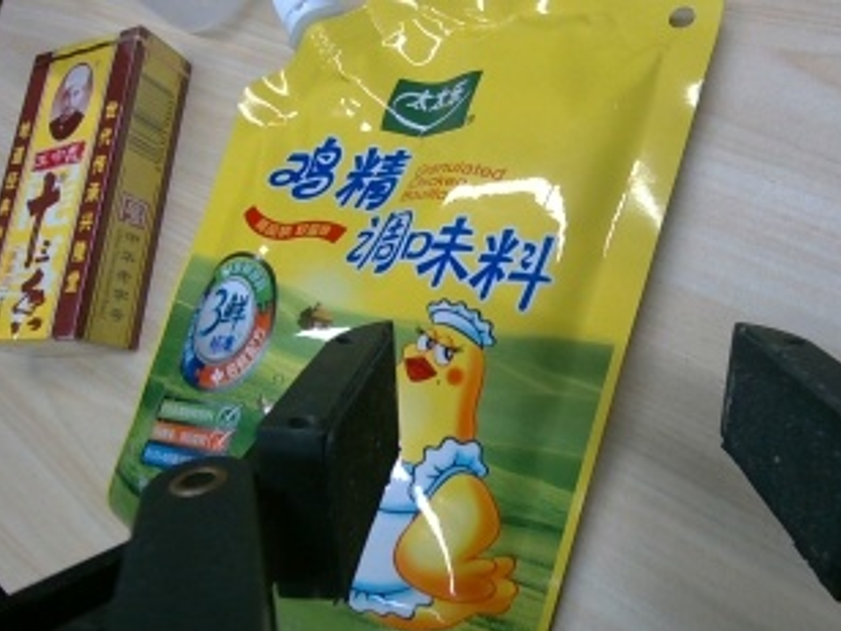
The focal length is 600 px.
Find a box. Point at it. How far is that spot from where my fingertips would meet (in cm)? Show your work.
Where the fingertips would meet: pixel (556, 361), depth ≈ 11.2 cm
Box: pixel (66, 263), depth ≈ 20.1 cm
Forward = object depth − fingertip depth = 20.1 − 11.2 = 8.9 cm
Right of the fingertips ≈ -16.0 cm
Down from the fingertips ≈ -2.8 cm
Total distance = √(forward² + right² + down²) = √(8.9² + (-16.0)² + (-2.8)²) = 18.5 cm
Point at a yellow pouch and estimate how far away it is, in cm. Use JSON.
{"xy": [449, 176], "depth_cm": 16.4}
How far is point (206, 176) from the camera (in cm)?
22.3
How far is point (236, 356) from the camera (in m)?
0.169
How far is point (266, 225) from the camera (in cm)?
18.1
